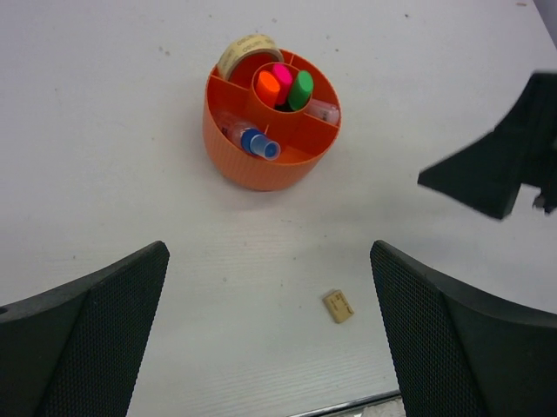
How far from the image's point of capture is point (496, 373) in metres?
0.07

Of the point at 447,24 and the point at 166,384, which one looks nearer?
the point at 166,384

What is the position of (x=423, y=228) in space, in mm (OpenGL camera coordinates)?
(193, -25, -469)

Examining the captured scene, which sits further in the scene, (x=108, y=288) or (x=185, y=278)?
(x=185, y=278)

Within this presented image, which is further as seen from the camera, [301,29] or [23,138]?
[301,29]

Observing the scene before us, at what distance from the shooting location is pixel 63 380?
8.0 centimetres

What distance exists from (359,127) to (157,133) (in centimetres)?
28.1

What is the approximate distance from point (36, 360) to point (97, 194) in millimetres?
337

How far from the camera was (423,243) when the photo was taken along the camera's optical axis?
461 mm

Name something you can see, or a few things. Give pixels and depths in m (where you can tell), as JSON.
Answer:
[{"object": "round orange organiser", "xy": [261, 164]}, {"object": "tan block", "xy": [337, 306], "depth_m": 0.388}, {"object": "beige tape ring", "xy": [242, 50]}]

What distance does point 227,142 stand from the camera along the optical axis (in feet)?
1.06

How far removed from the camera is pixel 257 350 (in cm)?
35.9

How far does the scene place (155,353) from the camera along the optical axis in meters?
0.33

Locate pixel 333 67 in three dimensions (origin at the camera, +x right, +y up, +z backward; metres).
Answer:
(0.077, 0.224, -0.526)

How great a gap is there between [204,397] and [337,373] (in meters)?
0.14

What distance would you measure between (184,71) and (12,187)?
242mm

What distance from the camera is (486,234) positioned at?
0.50 metres

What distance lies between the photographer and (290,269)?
39.9 centimetres
